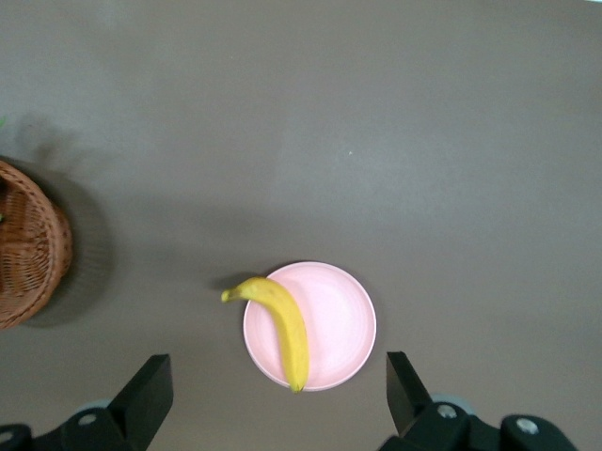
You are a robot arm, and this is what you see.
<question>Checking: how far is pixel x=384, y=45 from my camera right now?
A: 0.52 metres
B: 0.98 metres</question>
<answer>A: 0.52 metres</answer>
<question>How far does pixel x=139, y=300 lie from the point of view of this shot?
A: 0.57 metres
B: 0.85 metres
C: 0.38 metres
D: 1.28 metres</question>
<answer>A: 0.57 metres</answer>
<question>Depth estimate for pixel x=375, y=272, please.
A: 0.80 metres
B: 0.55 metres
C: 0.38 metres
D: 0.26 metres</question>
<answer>B: 0.55 metres</answer>
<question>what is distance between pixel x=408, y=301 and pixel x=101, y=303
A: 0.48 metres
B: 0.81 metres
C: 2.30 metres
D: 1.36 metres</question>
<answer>A: 0.48 metres</answer>
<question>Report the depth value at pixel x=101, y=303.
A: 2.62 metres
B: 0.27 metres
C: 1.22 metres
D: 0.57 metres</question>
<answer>D: 0.57 metres</answer>
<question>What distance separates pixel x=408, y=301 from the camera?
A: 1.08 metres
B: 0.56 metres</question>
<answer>B: 0.56 metres</answer>
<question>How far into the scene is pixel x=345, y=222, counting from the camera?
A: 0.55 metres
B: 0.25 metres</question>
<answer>A: 0.55 metres</answer>
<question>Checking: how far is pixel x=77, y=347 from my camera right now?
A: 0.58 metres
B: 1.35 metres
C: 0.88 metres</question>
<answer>A: 0.58 metres</answer>
